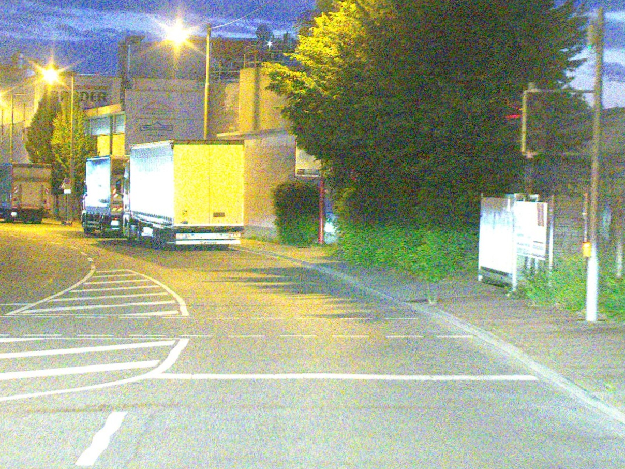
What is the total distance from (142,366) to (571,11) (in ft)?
77.6

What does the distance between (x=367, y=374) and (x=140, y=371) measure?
236 cm

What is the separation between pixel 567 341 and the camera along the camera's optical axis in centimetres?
2137

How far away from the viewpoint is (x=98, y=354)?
20.8 meters

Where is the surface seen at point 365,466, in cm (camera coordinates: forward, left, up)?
(1143, -34, -149)

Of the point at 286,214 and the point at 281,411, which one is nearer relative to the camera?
the point at 281,411

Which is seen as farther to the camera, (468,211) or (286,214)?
(286,214)

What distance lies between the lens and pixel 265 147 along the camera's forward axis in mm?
76026

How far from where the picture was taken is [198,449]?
1218 centimetres

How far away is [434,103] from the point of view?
3861cm

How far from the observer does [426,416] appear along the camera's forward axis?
14341mm

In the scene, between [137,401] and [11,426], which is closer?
[11,426]

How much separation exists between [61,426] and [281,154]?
6056 cm

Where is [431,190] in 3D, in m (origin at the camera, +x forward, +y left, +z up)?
(44.51, -2.99, 1.09)

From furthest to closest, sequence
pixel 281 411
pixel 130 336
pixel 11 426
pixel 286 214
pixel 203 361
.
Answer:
pixel 286 214 → pixel 130 336 → pixel 203 361 → pixel 281 411 → pixel 11 426

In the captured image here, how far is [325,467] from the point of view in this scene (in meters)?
11.3

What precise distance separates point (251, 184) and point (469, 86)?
26.2 m

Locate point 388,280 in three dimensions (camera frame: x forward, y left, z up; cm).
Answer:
(4099, -175, -106)

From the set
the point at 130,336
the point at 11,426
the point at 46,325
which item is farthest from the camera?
the point at 46,325

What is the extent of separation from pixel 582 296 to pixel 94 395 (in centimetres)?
1326

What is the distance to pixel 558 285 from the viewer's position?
30.4 meters

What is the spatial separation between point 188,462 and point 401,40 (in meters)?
30.0

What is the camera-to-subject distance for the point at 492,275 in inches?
1533
